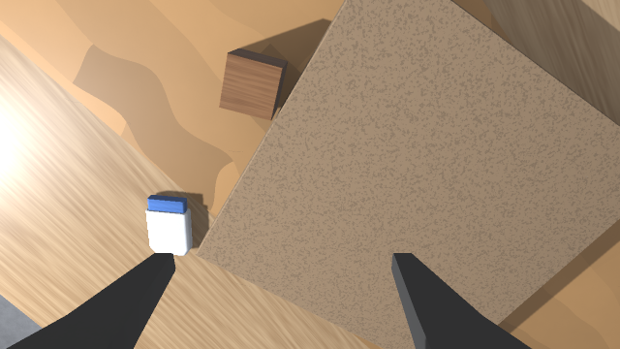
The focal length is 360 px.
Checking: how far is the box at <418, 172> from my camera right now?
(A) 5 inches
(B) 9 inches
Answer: B
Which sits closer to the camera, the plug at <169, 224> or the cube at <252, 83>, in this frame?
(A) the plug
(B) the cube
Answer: B
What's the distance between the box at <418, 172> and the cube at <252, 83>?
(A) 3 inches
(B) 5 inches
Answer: B
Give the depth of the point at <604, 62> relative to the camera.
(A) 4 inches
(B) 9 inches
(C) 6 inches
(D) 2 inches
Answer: B
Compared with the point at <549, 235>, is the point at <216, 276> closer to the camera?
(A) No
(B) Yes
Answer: A
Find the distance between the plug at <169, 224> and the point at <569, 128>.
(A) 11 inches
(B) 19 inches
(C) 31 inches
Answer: A
